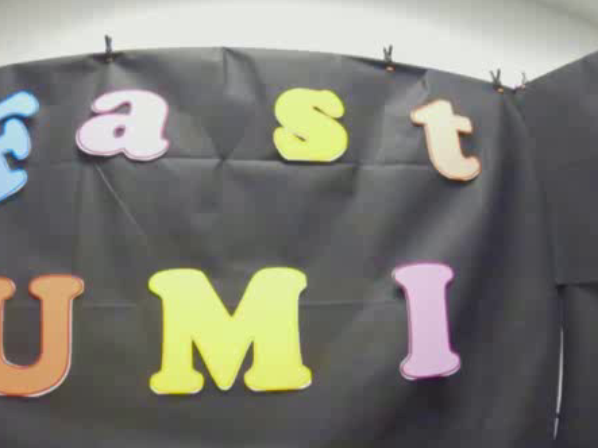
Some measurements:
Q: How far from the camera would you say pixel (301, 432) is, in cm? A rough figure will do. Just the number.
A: 79
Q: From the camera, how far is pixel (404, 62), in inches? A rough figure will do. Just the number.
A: 48
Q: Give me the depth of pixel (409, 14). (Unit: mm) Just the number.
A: 1330
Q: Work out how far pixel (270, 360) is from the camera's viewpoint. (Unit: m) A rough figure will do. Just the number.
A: 0.84
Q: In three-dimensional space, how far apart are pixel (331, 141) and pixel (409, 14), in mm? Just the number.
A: 772
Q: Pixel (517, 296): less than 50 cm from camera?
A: No
